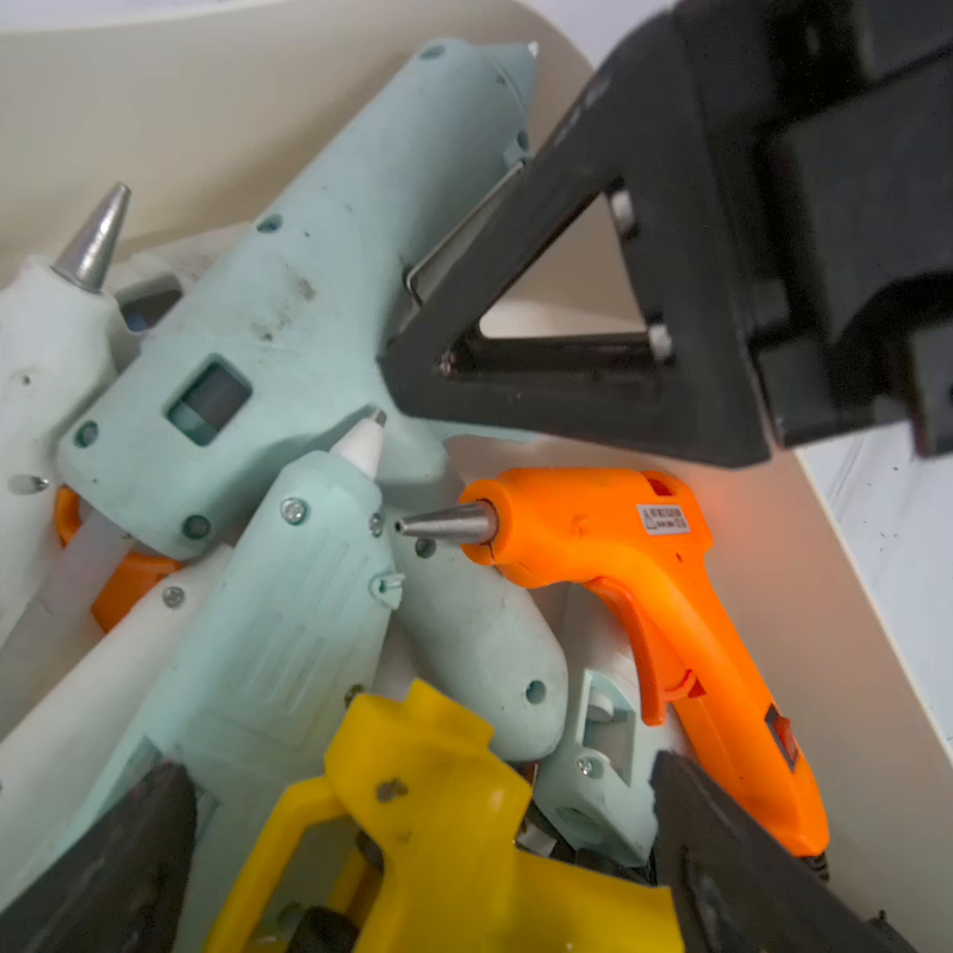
| Vertical fingertip aim correction toward the orange gun near (611, 536) (wrist cam) | up |
| the orange gun near (611, 536) distance from viewpoint | 13.2 cm |
| gripper tip distance to the big mint gun near (282, 330) | 8.8 cm |
| the yellow glue gun near (446, 874) observed depth | 7.8 cm |
